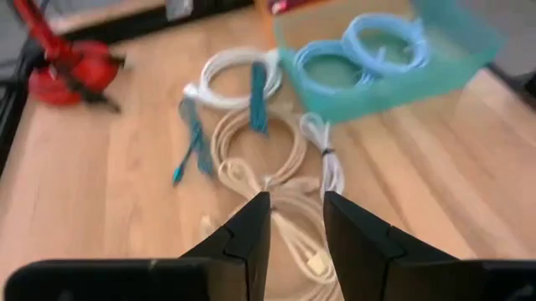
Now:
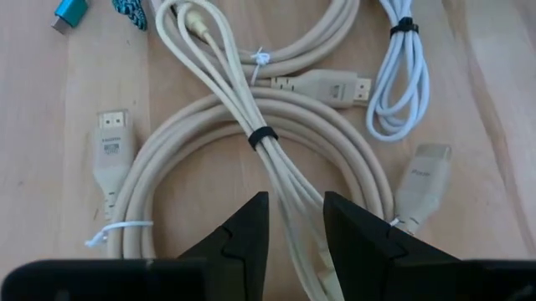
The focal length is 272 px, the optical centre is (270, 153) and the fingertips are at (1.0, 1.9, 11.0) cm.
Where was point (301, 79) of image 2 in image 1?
[286, 184]
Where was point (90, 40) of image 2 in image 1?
[187, 188]
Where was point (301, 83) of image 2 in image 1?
[287, 185]
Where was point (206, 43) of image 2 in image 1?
[242, 180]
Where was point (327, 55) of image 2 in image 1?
[296, 171]
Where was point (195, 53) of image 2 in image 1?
[236, 183]
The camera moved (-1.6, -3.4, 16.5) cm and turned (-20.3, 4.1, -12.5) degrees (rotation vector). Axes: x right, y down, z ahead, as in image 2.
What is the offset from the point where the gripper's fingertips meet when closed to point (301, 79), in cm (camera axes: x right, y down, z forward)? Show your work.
Match in image 1: (286, 184)
Lens distortion: small
Without the rotation = (286, 184) rotated by (20.3, -4.1, 12.5) degrees = (270, 88)
Shift in x = 270 - 301 = -31 px
Pixels from centre = 270 - 270 = 0 px
Depth = (focal length * move right - pixels from centre * move ahead) / shift = (272 * (-1.6) - 0 * 16.5) / (-31) = (-435.2 - 0) / (-31) = -435.2 / (-31) = 14.0 cm
Right of the camera = (x - centre x) * depth / focal length = (301 - 270) * 14.0 / 272 = 1.6 cm
Down from the camera = (y - centre y) * depth / focal length = (79 - 153) * 14.0 / 272 = -3.8 cm
From the fingertips = (right, down, depth) - fingertips = (1.6, -3.8, 14.0) - (1.0, 1.9, 11.0) = (0.6, -5.7, 3.0) cm
If I closed now, would that point be between the fingertips? no
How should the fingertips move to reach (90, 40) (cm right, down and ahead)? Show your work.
Match in image 1: (187, 188)
Lens distortion: small
Without the rotation = (187, 188) rotated by (20.3, -4.1, 12.5) degrees = (167, 68)
Shift in x = 167 - 90 = 77 px
Pixels from centre = 167 - 270 = -103 px
Depth = (focal length * move right - pixels from centre * move ahead) / shift = (272 * (-1.6) - (-103) * 16.5) / 77 = (-435.2 - (-1699.5)) / 77 = 1264.3 / 77 = 16.4 cm
Right of the camera: about -11.0 cm
Down from the camera: about -6.9 cm
From the fingertips = (right, down, depth) - fingertips = (-11.0, -6.9, 16.4) - (1.0, 1.9, 11.0) = (-12.0, -8.8, 5.4) cm
If I closed now, would that point be between the fingertips? no
